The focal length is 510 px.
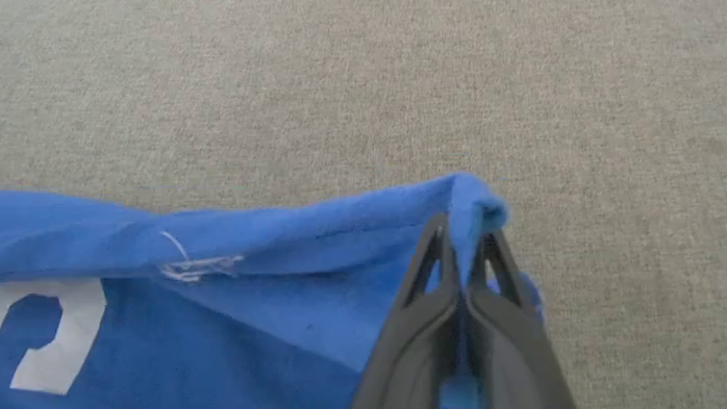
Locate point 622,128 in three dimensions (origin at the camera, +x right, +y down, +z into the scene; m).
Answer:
(0.120, -0.035, 0.220)

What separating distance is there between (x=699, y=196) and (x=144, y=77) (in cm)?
29.0

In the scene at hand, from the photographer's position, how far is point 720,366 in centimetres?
16.6

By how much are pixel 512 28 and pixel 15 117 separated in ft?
0.90

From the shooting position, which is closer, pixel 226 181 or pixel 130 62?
pixel 226 181

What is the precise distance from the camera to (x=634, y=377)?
17.2 cm

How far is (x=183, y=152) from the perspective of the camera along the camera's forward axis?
0.871 ft

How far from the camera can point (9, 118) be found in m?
0.31

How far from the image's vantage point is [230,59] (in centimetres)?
29.7

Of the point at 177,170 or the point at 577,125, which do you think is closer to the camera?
the point at 577,125

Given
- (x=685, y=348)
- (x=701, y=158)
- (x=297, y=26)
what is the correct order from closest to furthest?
(x=685, y=348), (x=701, y=158), (x=297, y=26)

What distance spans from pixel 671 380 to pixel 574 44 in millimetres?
171

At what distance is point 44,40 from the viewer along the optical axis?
0.35m

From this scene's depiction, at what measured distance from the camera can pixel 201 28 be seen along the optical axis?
0.32 metres

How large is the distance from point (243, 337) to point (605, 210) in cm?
14.9

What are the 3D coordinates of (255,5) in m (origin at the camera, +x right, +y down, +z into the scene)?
(-0.066, -0.123, 0.324)

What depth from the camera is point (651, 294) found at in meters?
0.18

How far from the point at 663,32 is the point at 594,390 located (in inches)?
7.54

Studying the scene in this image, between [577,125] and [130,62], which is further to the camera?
[130,62]

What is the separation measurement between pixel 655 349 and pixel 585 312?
0.090 feet

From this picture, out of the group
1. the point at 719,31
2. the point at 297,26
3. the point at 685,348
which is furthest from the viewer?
the point at 297,26

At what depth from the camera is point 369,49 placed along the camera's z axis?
28.0 cm

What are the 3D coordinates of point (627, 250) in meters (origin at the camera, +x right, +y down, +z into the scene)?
(0.105, 0.019, 0.191)
